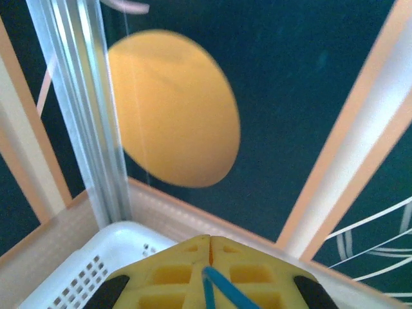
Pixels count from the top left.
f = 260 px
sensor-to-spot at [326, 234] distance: 25.5 centimeters
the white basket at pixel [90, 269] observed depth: 28.5 centimeters
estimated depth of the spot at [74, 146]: 29.8 centimeters
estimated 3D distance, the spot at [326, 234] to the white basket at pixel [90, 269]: 25.8 centimeters
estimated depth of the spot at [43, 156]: 26.9 centimeters
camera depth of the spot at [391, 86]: 16.1 centimeters
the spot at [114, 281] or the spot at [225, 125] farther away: The spot at [225, 125]
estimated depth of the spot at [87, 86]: 26.1 centimeters
